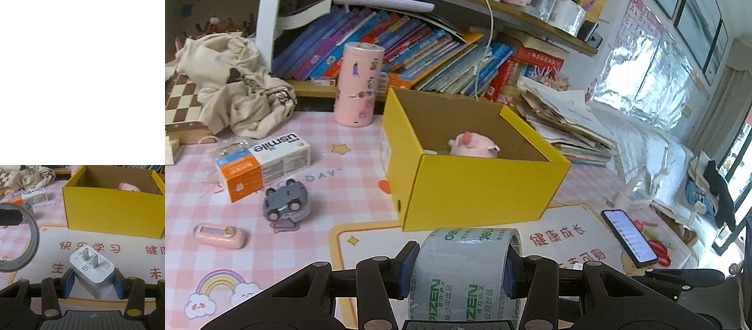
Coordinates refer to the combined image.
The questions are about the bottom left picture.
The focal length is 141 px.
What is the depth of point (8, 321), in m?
0.043
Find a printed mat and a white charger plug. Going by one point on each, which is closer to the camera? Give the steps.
Printed mat: at (134, 261), depth ≈ 28.4 cm
White charger plug: at (92, 272), depth ≈ 11.7 cm
Depths: 11.7 < 28.4
Closer to the camera: white charger plug
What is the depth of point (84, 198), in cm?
28.9
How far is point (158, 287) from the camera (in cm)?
7.9
